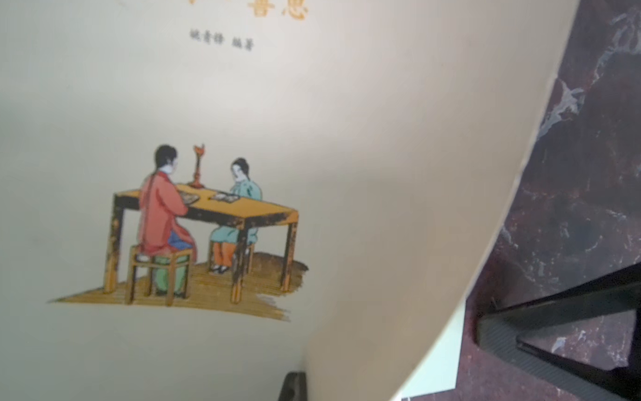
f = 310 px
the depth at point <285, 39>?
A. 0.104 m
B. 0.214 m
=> A. 0.104 m
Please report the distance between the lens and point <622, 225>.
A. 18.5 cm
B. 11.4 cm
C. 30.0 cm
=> A. 18.5 cm
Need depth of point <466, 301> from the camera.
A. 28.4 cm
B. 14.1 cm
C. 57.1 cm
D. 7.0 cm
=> B. 14.1 cm
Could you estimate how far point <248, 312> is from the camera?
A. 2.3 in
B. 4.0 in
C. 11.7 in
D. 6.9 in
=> B. 4.0 in
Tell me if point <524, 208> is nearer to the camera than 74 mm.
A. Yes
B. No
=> B. No
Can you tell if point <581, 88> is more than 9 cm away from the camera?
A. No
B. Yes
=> B. Yes
